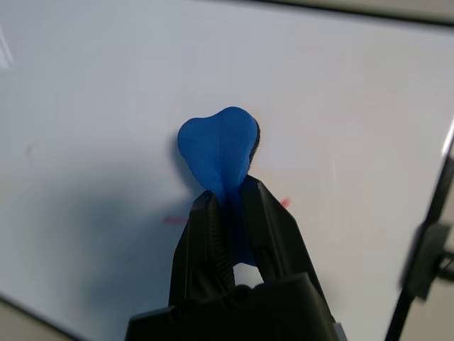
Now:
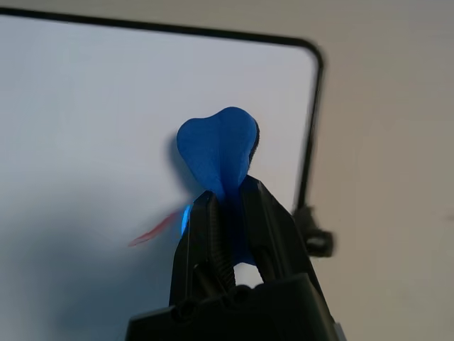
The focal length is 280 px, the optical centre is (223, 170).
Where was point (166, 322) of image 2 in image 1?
on the gripper
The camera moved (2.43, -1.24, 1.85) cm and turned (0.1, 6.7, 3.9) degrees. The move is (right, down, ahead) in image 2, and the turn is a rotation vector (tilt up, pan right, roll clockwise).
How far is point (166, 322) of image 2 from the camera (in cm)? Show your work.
In image 1: it moves with the camera, so can't triangulate
Depth ~ 6.4 cm
